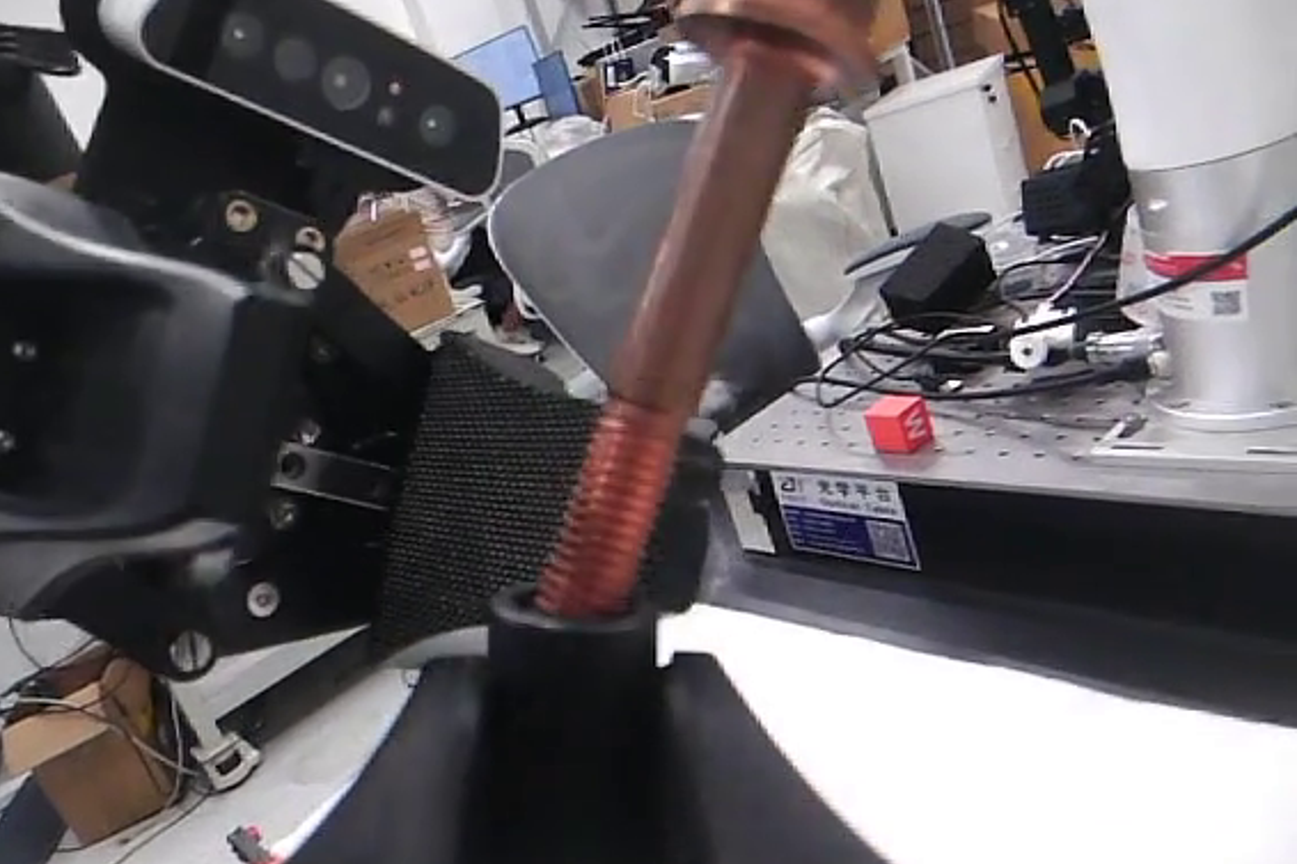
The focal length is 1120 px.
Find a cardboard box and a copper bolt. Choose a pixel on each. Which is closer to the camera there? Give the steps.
Cardboard box: pixel (101, 787), depth ≈ 283.3 cm
Copper bolt: pixel (784, 19), depth ≈ 8.8 cm
Compare the depths: 8.8 < 283.3
Closer: copper bolt
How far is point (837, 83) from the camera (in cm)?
9.3
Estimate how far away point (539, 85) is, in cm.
497.1
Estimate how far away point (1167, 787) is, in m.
0.510
